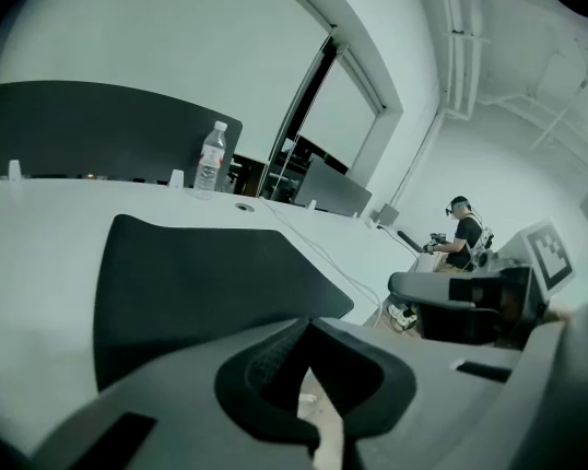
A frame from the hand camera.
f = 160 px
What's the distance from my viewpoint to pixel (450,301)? About 93 mm.
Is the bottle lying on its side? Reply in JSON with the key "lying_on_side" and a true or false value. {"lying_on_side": false}
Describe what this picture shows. A wide-angle view over a white desk with a dark mat and a plastic bottle on it, with a person in a cap standing in the background and a dark gripper at the bottom.
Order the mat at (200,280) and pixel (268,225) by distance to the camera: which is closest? The mat at (200,280).
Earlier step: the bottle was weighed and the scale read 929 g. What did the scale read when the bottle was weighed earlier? 929 g
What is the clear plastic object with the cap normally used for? Holding drinking water
